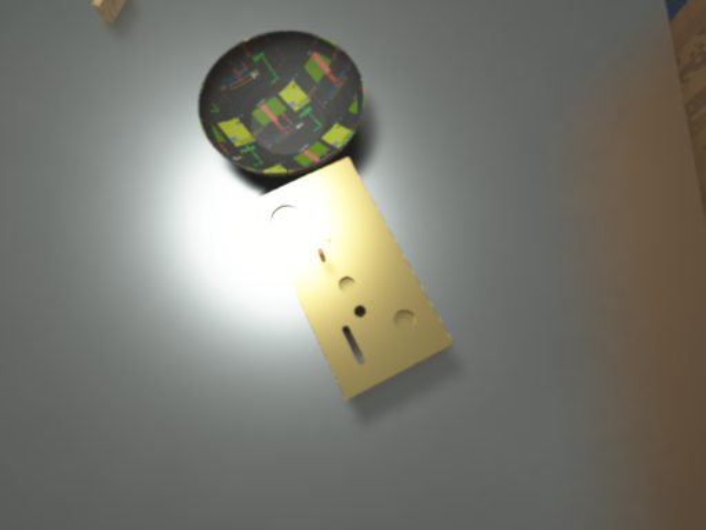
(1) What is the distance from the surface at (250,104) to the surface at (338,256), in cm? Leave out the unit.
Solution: 23.5
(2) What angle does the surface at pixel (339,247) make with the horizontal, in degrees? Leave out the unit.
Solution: 1
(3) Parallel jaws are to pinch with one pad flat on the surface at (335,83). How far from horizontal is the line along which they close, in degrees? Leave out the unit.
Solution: 56
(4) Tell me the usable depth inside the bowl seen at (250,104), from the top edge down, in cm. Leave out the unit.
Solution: 4.2
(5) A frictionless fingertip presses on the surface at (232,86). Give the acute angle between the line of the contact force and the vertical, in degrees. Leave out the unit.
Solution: 38
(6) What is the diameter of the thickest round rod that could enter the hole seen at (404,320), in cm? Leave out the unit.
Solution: 2.0
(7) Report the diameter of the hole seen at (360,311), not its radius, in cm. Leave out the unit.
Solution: 1.2
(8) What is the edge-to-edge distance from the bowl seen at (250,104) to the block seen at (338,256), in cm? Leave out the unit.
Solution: 0.6
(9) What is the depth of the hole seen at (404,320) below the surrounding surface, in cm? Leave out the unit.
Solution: 0.8
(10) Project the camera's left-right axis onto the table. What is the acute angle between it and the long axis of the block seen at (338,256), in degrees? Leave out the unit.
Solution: 63
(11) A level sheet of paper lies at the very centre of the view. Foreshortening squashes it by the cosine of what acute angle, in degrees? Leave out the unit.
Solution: 16
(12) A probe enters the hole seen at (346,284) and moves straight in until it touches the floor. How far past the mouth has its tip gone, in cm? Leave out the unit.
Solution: 0.9
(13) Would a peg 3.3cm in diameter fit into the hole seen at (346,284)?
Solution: Nope.
